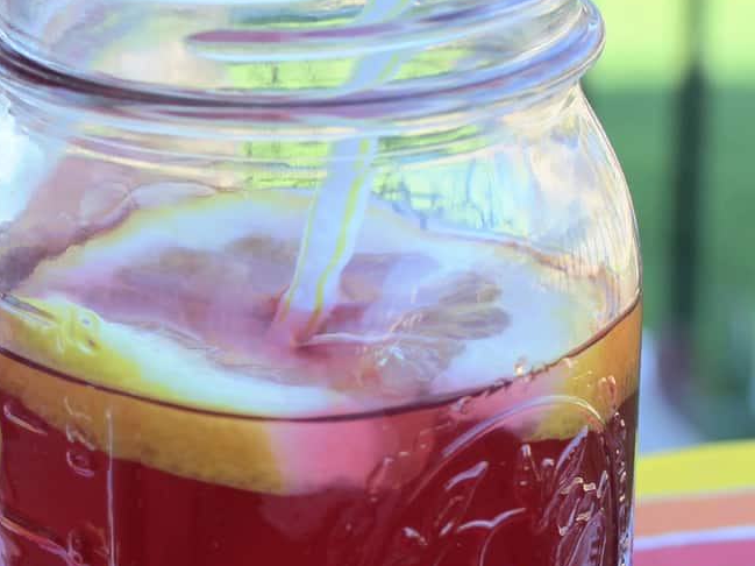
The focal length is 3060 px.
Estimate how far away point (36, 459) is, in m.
0.376
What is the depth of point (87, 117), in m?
0.368
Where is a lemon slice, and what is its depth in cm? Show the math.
Location: (265, 393)
Opposite edges: (2, 347), (611, 319)
Size in the image = sqrt((611 - 2)^2 + (347 - 319)^2) = 610 px
Real size: about 7.3 cm
Distance = focal length * real size / size in the image = 3060 * 7.3 / 610 = 36.6 cm
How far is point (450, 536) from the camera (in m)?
0.364
